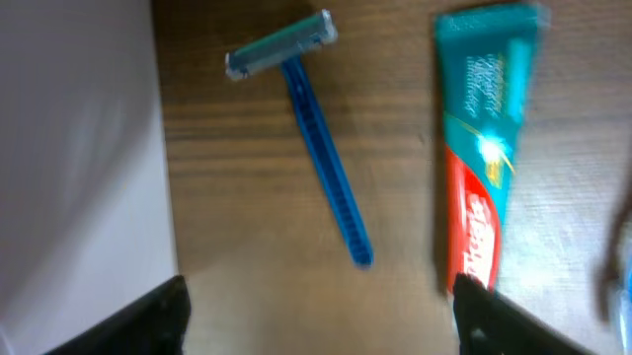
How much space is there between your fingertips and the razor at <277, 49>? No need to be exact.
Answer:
86 millimeters.
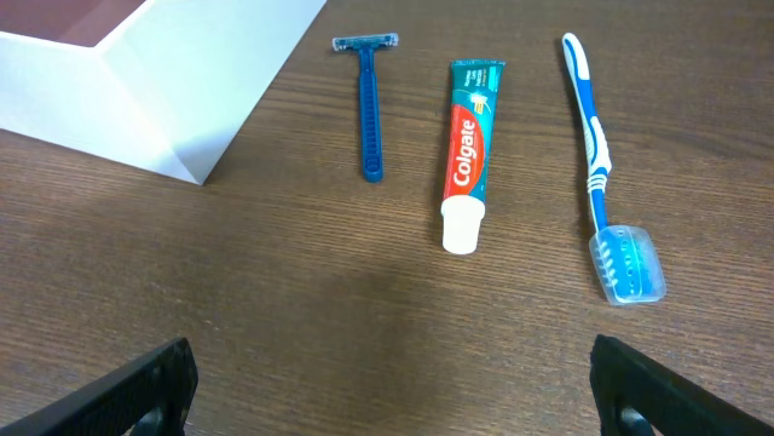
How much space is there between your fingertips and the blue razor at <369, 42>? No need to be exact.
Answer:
244 millimeters.
